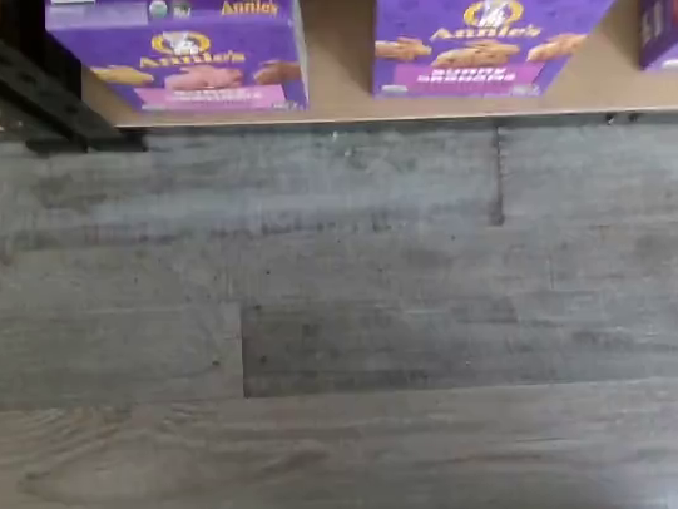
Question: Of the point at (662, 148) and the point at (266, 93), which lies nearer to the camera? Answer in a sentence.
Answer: For the point at (662, 148) versus the point at (266, 93), closer to the camera is the point at (266, 93).

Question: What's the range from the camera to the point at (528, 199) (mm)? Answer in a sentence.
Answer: Along the camera's viewing axis, the point at (528, 199) is 681 mm out.

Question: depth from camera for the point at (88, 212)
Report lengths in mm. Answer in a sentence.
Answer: Measured from the camera, the point at (88, 212) is 692 mm away.

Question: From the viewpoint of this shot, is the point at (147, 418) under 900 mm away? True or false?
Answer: true

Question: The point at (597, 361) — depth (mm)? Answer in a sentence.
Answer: The point at (597, 361) is at a depth of 663 mm.

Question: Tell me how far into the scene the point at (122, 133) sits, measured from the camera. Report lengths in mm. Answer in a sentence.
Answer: The distance between the lens and the point at (122, 133) is 648 mm.

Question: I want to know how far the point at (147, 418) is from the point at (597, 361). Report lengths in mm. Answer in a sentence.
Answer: The point at (597, 361) lies at a distance from the point at (147, 418) of about 401 mm.

